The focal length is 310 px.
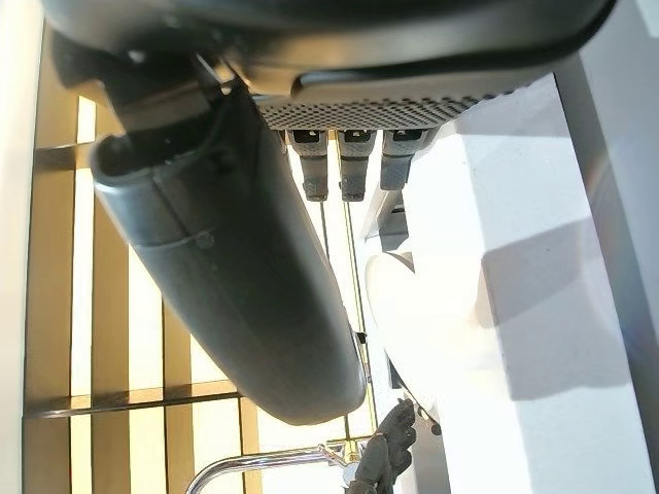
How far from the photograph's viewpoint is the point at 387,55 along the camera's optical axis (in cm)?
4.8

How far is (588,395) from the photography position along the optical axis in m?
0.10

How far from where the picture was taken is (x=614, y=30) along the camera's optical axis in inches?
5.54

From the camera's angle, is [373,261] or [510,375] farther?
[373,261]

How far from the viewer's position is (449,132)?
0.14 meters

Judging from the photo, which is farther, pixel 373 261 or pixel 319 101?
pixel 373 261

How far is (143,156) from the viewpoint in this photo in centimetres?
4.7

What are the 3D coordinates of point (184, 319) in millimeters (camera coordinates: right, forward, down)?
(-29, 63, 13)

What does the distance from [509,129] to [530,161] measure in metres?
0.01

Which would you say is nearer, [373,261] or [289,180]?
[289,180]

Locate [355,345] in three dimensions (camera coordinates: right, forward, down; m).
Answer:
(0.008, 0.088, 0.026)

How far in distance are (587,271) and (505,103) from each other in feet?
0.23

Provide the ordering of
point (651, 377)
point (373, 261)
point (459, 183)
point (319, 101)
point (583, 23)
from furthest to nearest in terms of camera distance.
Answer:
point (373, 261), point (459, 183), point (651, 377), point (319, 101), point (583, 23)

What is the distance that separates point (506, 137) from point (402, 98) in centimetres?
7.6

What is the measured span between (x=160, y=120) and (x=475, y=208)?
0.366ft

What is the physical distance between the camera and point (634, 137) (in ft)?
0.41

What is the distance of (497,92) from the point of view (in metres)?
0.06

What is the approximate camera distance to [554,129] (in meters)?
0.12

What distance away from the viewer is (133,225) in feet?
0.17

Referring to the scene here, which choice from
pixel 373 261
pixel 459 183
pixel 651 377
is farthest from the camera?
pixel 373 261

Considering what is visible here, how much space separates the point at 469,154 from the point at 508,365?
3.13 inches

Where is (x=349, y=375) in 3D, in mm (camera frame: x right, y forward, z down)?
(6, 82, 32)

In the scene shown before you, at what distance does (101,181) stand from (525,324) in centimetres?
12.5
